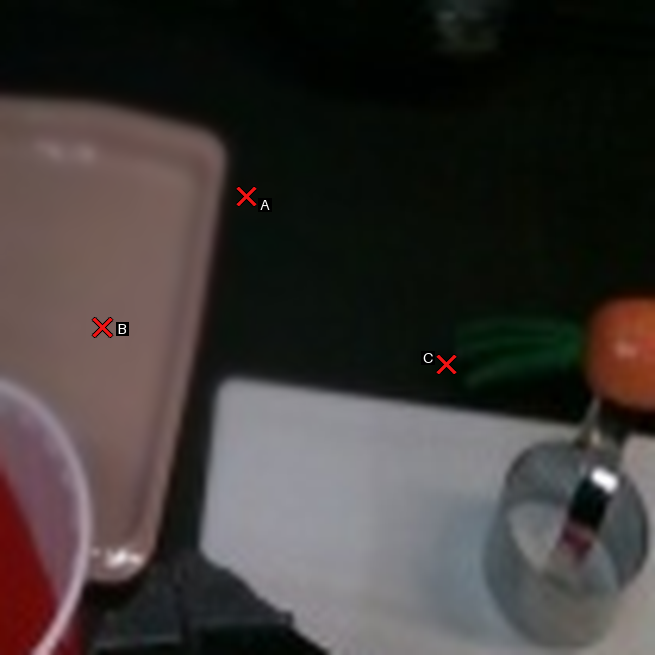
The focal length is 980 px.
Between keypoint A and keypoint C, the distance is 117 millimetres.
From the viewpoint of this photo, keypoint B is 438 millimetres away.
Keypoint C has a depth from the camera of 451 millimetres.
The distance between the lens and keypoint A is 488 millimetres.
